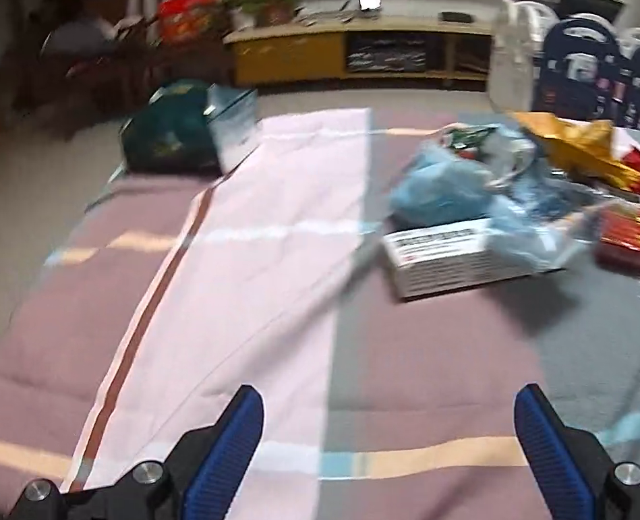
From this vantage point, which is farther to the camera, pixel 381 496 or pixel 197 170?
pixel 197 170

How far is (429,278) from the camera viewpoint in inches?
10.26

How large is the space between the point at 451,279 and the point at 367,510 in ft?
0.516

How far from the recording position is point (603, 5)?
1.799 metres

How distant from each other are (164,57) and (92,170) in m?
0.777

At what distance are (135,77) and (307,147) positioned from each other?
2.299 meters

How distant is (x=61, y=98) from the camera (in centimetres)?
224.8

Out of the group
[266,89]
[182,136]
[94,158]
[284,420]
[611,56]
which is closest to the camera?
[284,420]

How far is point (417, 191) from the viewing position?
0.292 m

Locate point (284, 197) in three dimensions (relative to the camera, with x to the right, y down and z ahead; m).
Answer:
(-0.033, -0.057, 0.380)

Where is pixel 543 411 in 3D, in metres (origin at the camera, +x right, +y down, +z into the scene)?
(0.055, 0.038, 0.088)

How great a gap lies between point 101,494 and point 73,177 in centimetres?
221.5

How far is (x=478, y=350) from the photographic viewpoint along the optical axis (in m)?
0.225

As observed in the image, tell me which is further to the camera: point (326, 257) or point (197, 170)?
point (197, 170)

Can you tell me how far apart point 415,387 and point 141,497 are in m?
0.172

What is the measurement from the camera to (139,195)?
42.4cm

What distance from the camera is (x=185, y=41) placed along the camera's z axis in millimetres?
2033

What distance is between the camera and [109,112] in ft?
8.418

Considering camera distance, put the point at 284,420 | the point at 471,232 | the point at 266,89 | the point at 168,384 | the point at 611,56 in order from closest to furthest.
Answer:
the point at 284,420 → the point at 168,384 → the point at 471,232 → the point at 611,56 → the point at 266,89

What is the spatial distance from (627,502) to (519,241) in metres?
0.204

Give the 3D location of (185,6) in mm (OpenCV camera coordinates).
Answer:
(-807, -1414, 1934)

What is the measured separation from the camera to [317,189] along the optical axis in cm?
38.7

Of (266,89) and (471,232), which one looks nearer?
(471,232)
